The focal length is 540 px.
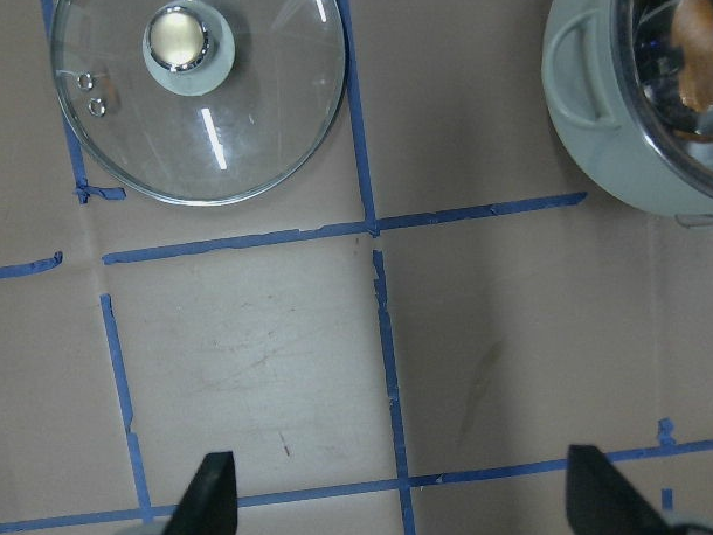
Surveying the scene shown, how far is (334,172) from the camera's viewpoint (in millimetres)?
459

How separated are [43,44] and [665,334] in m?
0.59

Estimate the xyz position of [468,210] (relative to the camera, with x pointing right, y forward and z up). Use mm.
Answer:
(96, 463, 49)

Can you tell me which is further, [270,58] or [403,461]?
[403,461]

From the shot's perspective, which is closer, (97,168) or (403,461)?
(97,168)

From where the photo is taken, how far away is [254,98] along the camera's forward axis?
45.0cm

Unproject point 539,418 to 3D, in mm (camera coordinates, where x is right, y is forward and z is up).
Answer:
(165, 489, -137)

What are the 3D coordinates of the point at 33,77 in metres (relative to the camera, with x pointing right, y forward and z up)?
(-0.270, 0.450, 0.159)

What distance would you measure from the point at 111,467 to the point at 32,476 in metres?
0.08

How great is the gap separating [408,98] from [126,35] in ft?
0.78

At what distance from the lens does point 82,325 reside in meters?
0.48

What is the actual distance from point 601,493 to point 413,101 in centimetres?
37.7

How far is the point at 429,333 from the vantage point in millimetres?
479

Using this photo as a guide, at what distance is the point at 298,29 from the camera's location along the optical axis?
0.44 metres

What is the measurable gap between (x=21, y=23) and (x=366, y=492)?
0.50 m

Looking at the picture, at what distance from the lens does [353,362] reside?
48.3 centimetres

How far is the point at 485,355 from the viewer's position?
1.579 feet

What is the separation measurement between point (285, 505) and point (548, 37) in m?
0.46

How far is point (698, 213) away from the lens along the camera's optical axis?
1.178 ft

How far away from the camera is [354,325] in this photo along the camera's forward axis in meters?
0.48
